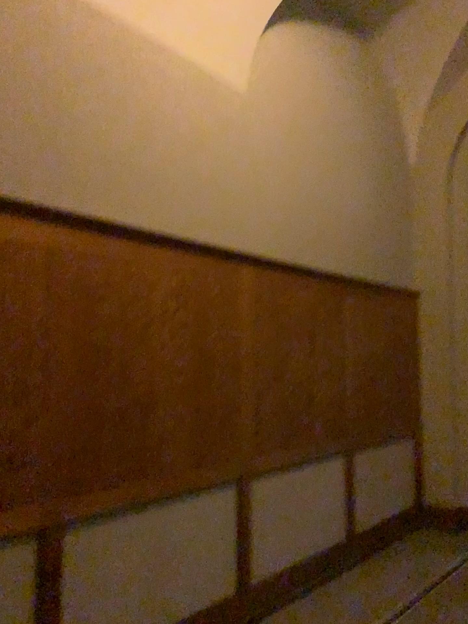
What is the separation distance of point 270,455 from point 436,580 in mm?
1483

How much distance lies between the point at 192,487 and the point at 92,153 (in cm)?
181

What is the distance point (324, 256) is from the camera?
3928 millimetres

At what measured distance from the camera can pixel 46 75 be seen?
92.0 inches

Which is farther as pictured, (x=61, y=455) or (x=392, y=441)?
(x=392, y=441)

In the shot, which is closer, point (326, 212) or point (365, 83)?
point (326, 212)

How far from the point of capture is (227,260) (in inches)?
123

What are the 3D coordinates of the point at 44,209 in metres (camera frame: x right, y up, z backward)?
(-0.82, 0.41, -2.26)

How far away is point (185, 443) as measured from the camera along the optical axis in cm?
281

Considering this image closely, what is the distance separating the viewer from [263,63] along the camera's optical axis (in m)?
3.52

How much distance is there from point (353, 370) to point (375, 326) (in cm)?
52

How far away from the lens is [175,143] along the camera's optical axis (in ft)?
9.52

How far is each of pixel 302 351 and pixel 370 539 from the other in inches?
70.7

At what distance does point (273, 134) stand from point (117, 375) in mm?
2025

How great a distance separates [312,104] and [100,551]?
330 cm

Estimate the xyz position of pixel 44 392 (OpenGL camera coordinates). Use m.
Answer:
(-0.81, -0.37, -2.22)

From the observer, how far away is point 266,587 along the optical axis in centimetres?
321

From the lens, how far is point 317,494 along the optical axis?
3736mm

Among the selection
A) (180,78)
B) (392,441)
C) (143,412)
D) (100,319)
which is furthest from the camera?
(392,441)

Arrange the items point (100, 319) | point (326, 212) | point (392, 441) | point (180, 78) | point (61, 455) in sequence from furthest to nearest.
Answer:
point (392, 441)
point (326, 212)
point (180, 78)
point (100, 319)
point (61, 455)

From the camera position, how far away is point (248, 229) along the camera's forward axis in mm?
3324

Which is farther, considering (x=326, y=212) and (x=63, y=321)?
(x=326, y=212)

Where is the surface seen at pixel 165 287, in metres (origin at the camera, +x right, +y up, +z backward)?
(-0.36, 0.09, -2.76)
